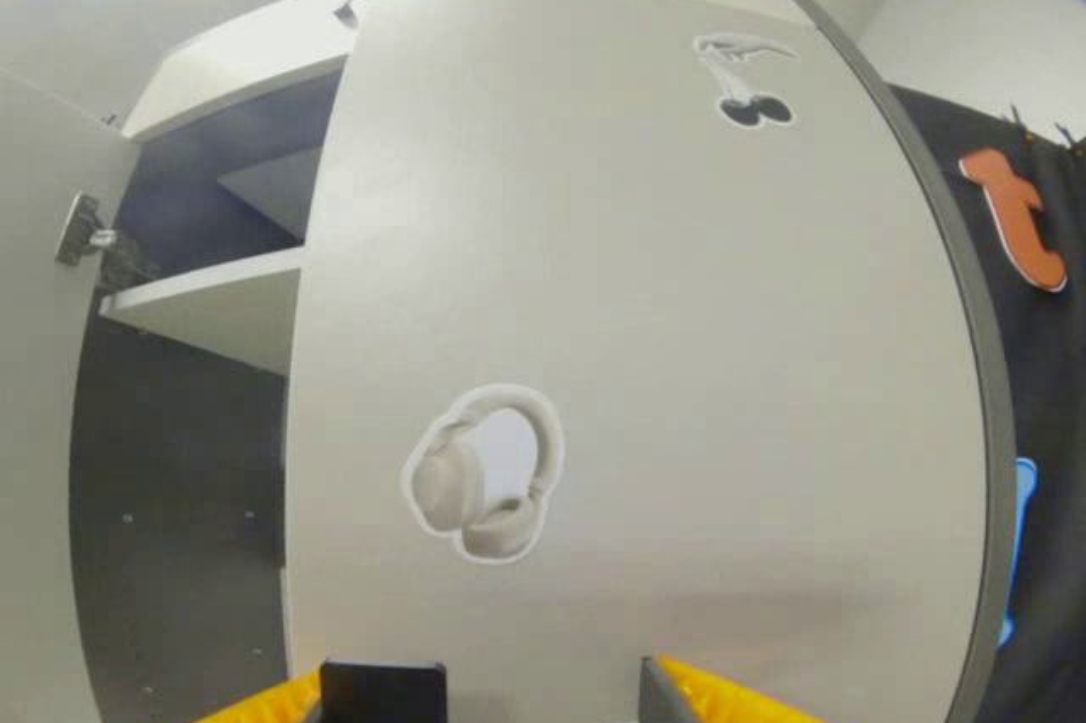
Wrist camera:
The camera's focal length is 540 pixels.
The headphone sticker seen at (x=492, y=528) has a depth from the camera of 156 mm.
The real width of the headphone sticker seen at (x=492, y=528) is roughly 44 mm.
